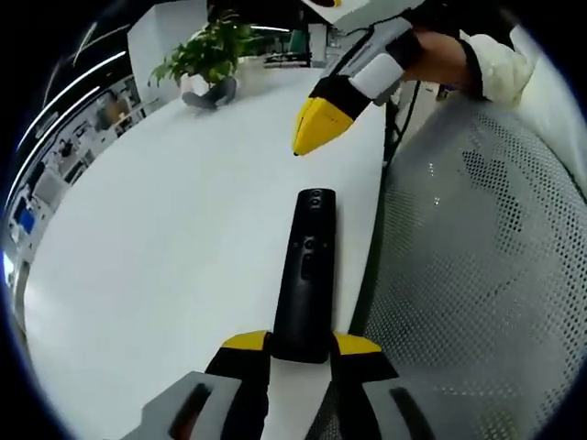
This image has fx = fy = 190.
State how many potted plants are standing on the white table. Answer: There is one potted plant on the table.
Now find how far the long black remote at x=307, y=270 is from the white table at x=165, y=229. No need to be exact. Answer: About 0.17m
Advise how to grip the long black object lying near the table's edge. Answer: Close the fingers gently on its two long sides and lift it straight up, keeping it from slipping off the table's edge.
Please identify which of point x=259, y=140 and the white table at x=165, y=229 is nearest the camera. Answer: The white table at x=165, y=229
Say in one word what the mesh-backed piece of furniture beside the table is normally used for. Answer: Sitting
